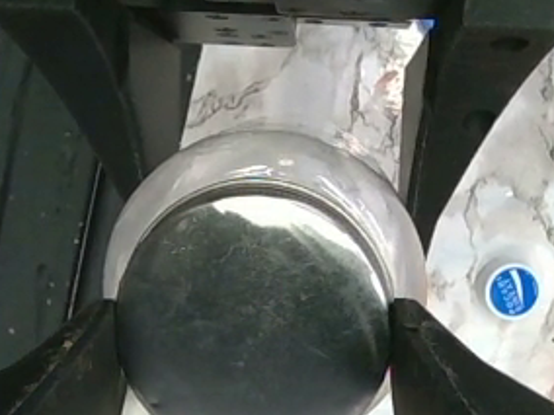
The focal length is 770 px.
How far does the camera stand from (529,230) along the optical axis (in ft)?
1.272

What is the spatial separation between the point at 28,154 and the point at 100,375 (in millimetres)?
275

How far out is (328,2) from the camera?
0.595ft

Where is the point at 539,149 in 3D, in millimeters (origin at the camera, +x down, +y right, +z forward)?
(-29, 132, 383)

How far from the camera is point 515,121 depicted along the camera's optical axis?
1.251ft

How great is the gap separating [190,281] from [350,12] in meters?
0.086

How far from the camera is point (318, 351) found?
140 millimetres

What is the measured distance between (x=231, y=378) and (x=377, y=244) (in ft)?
0.126

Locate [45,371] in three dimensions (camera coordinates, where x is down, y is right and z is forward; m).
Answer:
(0.023, -0.032, 0.106)

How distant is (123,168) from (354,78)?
0.644 ft

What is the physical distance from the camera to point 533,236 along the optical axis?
0.388 metres

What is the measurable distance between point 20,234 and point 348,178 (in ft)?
0.880

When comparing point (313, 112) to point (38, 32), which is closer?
point (38, 32)

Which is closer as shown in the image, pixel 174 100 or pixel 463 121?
pixel 463 121

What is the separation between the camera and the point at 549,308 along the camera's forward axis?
0.392 metres

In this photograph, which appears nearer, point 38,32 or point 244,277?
point 244,277

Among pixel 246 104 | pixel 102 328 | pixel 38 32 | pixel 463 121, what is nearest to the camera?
pixel 102 328

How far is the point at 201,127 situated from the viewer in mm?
379

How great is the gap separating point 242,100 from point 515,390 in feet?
0.970

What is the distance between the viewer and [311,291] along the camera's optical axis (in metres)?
0.138

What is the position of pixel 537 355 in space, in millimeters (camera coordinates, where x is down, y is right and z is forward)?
(77, 136, 395)

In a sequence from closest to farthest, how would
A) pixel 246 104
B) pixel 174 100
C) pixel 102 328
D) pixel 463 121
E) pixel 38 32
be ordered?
pixel 102 328, pixel 38 32, pixel 463 121, pixel 174 100, pixel 246 104

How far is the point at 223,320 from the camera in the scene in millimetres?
140
